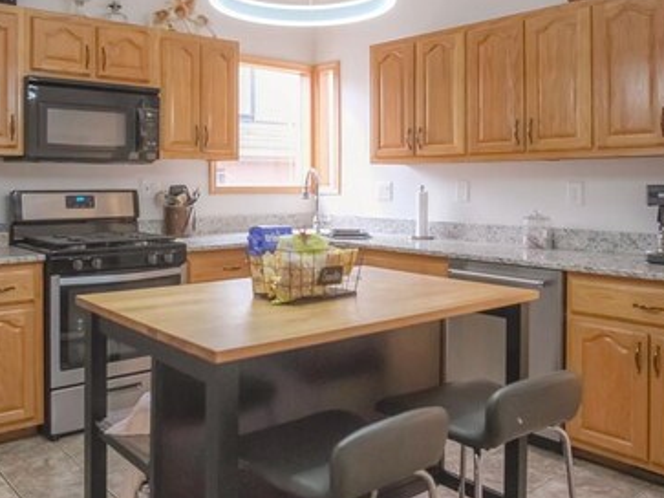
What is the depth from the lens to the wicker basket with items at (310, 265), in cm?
191.4
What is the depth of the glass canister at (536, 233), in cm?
350.8
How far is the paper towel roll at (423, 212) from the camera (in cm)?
402.3
